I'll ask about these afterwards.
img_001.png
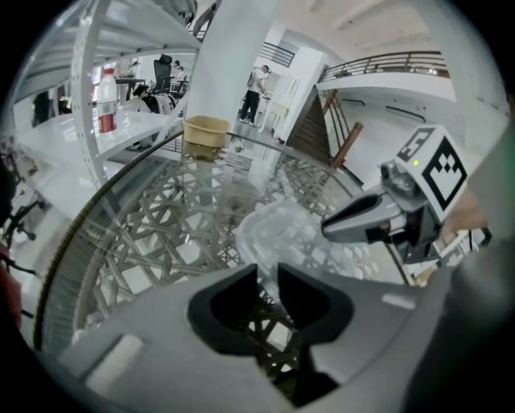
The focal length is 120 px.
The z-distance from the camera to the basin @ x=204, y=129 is 235 millimetres.
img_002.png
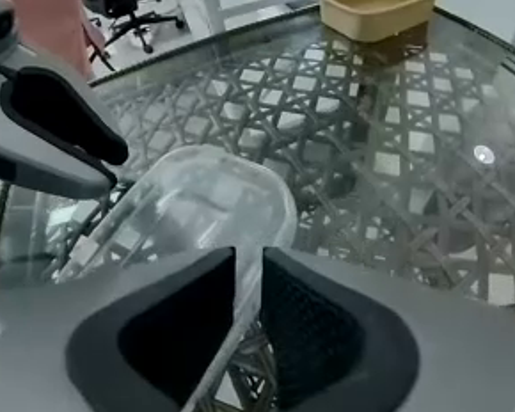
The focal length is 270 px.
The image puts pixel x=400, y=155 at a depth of 211 millimetres.
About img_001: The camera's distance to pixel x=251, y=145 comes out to 406 millimetres.
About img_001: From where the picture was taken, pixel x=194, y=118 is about 290 millimetres away.
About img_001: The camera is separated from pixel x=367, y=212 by 122 millimetres.
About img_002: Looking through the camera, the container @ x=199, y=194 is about 214 millimetres away.
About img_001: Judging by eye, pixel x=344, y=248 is 205 millimetres from the camera.
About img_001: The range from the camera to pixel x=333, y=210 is 296 millimetres.
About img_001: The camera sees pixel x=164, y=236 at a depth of 107 millimetres.
